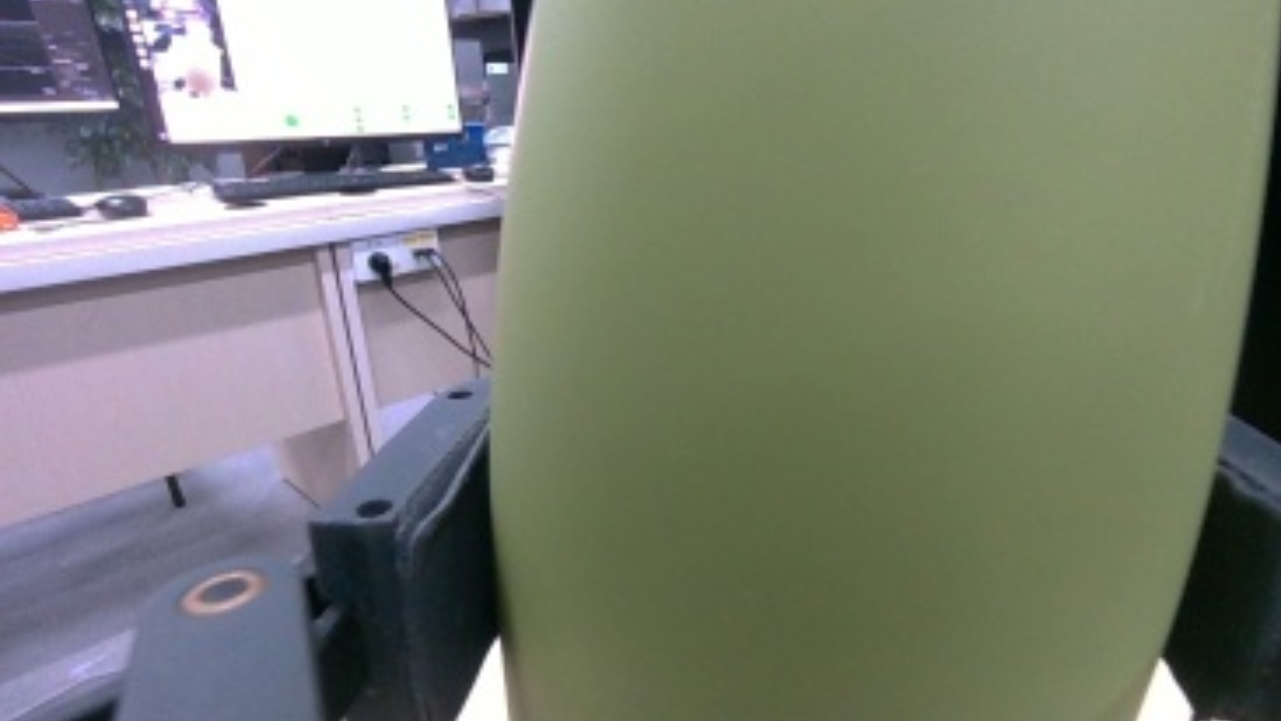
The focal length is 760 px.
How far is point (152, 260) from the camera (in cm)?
116.3
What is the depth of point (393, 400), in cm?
155.2
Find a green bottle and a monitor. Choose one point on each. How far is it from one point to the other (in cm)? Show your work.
Green bottle: at (894, 148), depth: about 5.0 cm
Monitor: at (285, 54), depth: about 156.5 cm
Difference in the image plane: about 113.9 cm
Depth difference = 156.5 - 5.0 = 151.5 cm
Distance = sqrt(difference in the image plane^2 + depth difference^2) = sqrt(113.9^2 + 151.5^2) = 189.5 cm
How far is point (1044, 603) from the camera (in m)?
0.061
